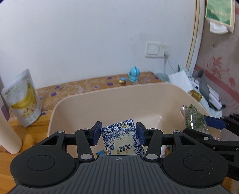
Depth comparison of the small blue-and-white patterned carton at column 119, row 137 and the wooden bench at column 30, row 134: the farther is the wooden bench.
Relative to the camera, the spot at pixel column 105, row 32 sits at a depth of 40.6 cm.
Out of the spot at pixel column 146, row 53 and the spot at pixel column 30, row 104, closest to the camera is the spot at pixel column 30, row 104.
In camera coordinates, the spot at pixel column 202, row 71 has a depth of 50.8 cm.
